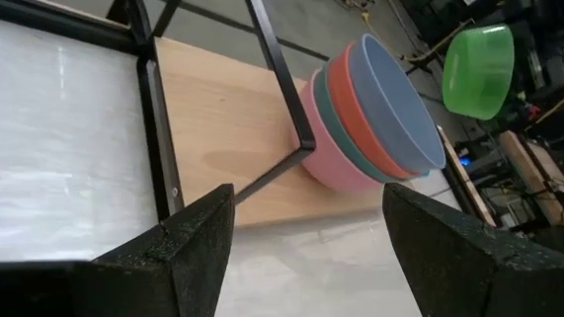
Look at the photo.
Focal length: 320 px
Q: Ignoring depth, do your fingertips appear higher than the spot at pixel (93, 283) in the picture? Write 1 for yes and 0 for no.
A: 1.
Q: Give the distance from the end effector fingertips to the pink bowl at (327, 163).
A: The Euclidean distance from the gripper fingertips to the pink bowl at (327, 163) is 20.1 centimetres.
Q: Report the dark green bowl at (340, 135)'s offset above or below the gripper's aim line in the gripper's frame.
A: In the gripper frame, the vertical correction needed to align with the dark green bowl at (340, 135) is 3.7 centimetres down.
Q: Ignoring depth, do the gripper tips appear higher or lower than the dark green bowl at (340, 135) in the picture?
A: In the picture, the gripper tips appear lower than the dark green bowl at (340, 135).
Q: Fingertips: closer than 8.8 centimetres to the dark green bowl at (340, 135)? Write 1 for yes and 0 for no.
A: 0
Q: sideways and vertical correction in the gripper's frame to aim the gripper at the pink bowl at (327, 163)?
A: The alignment correction needed for the pink bowl at (327, 163) in the gripper's frame is 3.4 centimetres right and 6.9 centimetres down.
